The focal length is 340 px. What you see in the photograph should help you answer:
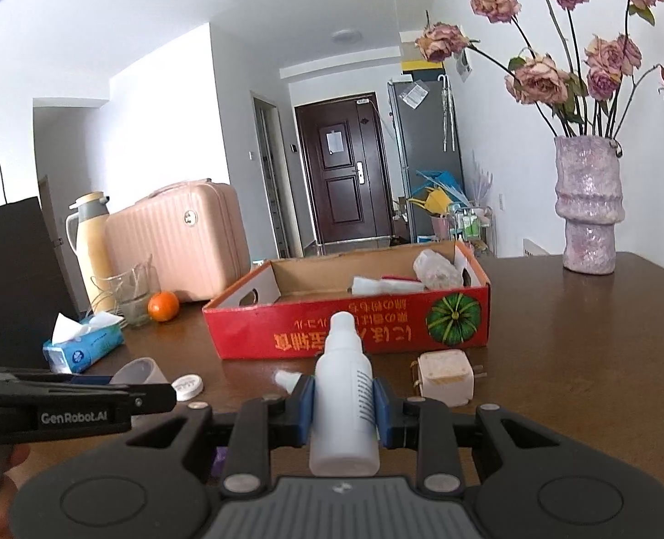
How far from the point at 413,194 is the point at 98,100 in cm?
342.0

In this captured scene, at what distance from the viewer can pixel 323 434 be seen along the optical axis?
10.5cm

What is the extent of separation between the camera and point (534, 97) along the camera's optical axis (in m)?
0.367

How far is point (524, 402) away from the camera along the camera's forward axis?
9.29 inches

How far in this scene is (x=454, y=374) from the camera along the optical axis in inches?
9.82

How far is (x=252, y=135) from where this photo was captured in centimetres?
334.5

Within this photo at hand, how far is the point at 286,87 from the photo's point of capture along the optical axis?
449.9cm

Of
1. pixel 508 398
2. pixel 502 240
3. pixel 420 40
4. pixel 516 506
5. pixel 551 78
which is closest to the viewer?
pixel 516 506

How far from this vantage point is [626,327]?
293 mm

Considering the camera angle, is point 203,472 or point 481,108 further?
point 481,108

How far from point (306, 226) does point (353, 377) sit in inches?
185.97

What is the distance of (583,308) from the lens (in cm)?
36.6

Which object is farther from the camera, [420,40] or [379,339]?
[420,40]

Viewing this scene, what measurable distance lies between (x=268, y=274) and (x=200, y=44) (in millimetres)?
3055

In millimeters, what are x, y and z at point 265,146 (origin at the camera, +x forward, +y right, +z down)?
(3809, -788, -1469)

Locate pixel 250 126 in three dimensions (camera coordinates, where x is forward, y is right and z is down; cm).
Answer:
(331.7, -86.3, -152.9)

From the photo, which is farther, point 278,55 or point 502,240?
point 278,55

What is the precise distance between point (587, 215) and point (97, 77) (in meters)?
4.129

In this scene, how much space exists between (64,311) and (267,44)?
152.77 inches

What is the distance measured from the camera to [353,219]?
194.61 inches

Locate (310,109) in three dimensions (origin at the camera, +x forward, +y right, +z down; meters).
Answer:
(4.591, -0.329, -2.343)

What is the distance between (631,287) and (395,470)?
1.625 feet

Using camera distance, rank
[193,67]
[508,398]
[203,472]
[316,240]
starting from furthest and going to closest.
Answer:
1. [316,240]
2. [193,67]
3. [508,398]
4. [203,472]
